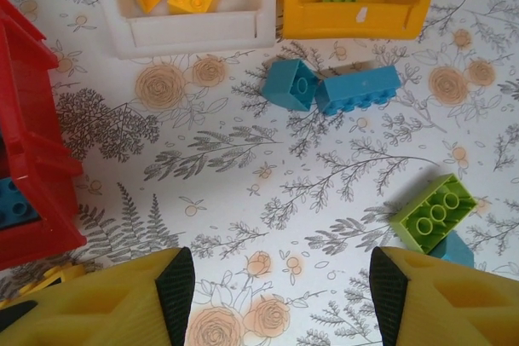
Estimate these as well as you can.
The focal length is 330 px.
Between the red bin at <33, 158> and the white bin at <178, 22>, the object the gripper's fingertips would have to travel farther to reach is the white bin.
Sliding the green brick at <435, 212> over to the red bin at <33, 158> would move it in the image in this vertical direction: up.
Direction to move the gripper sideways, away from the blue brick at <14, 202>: right.
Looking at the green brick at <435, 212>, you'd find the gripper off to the left in this shot.
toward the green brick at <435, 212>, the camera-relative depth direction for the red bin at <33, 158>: farther
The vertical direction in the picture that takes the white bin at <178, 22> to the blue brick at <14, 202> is down.
